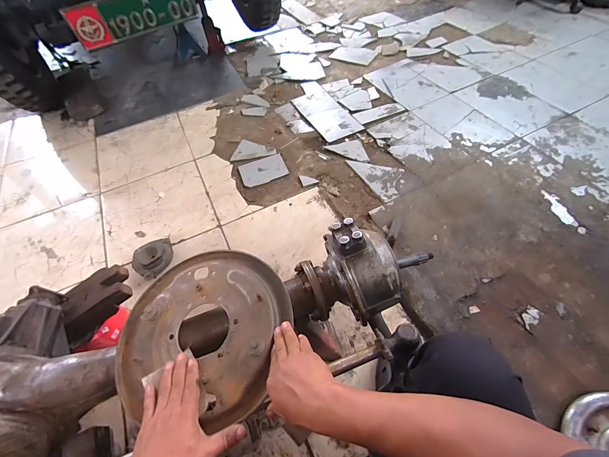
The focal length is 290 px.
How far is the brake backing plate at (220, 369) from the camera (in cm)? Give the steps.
Edges: (210, 251), (210, 434)
Physical size ≈ 31.7 cm
Apparent size = 434 − 251 = 183 px
Depth = focal length × physical size ÷ apparent size = 290 × 31.7 ÷ 183 = 50.2 cm
